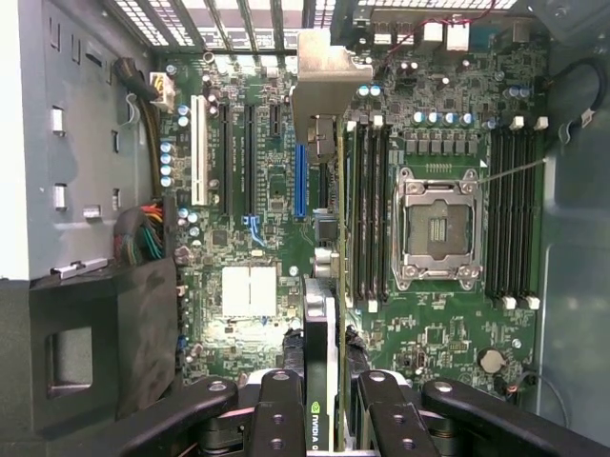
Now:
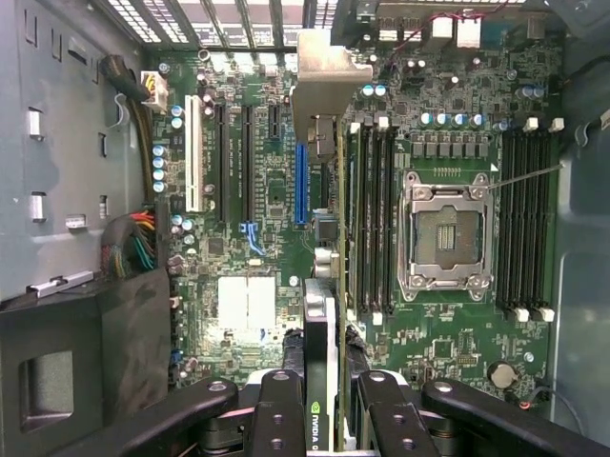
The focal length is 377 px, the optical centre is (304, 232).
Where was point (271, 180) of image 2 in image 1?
[272, 175]
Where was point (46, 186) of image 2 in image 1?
[67, 178]
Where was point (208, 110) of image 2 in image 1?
[212, 110]
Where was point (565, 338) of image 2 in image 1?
[551, 325]
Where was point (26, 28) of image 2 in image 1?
[51, 34]
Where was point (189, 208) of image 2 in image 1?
[194, 202]
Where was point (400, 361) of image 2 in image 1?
[395, 347]
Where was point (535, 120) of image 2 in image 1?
[521, 119]
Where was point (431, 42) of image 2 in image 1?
[423, 45]
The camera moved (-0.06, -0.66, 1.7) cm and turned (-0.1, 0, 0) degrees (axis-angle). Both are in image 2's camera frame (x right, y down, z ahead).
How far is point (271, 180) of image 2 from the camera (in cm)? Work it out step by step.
In image 1: (272, 175)
Lens distortion: small
Corrected for the turn = (272, 175) rotated by (0.1, 0, 0) degrees = (272, 174)
Parallax in y = 174 - 180 = -6 px, too small to triangulate
Depth by eye: about 29.4 cm
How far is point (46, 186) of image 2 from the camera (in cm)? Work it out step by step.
In image 1: (67, 178)
Lens distortion: small
Corrected for the turn = (67, 178) rotated by (0.1, 0, 0) degrees = (67, 177)
Parallax in x = 67 - 46 = 21 px
Pixels from centre = 67 - 304 = -237 px
Depth = (focal length * move right - pixels from centre * move ahead) / parallax = (377 * (-0.06) - (-237) * 1.7) / 21 = (-22.62 - (-402.9)) / 21 = 380.28 / 21 = 18.1 cm
